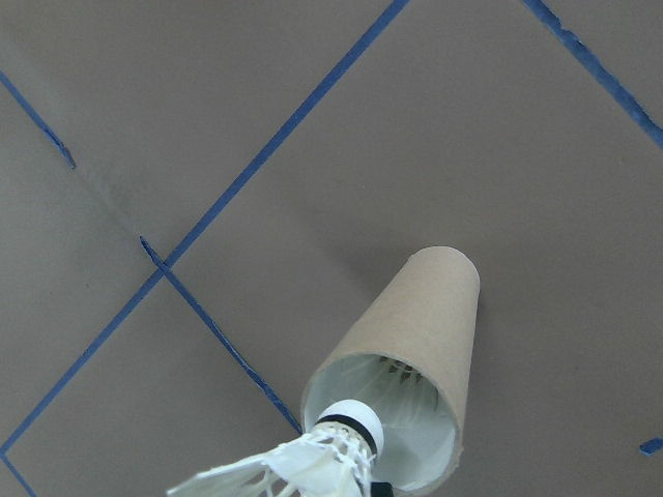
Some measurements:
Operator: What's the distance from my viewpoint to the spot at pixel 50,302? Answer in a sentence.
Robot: It's about 56.2 cm away.
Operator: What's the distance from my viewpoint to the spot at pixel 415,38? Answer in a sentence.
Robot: It's about 37.8 cm away.
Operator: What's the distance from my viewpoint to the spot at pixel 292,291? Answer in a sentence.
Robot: It's about 45.8 cm away.
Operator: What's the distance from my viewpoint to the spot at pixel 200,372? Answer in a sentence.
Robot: It's about 51.3 cm away.
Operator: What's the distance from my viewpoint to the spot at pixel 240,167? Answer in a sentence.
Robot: It's about 44.9 cm away.
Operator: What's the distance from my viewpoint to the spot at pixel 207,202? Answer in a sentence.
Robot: It's about 46.8 cm away.
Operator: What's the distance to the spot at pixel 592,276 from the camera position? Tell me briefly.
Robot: 37.2 cm from the camera.
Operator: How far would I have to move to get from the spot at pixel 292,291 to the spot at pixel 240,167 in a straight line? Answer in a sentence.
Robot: My estimate is 12.5 cm.
